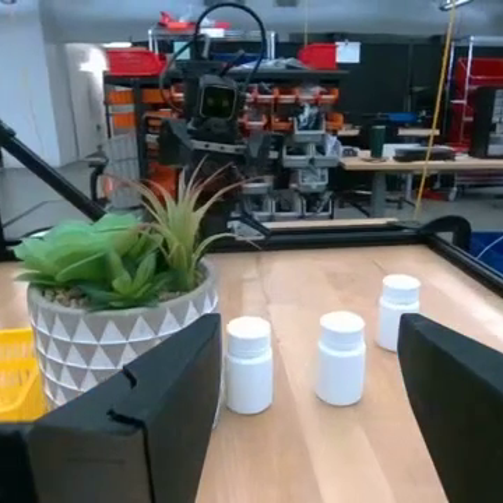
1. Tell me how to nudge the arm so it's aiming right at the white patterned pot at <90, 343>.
It needs 12.2 cm to the left and 9.8 cm down.
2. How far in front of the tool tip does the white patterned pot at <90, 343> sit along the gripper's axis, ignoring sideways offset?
Around 15.4 cm to go.
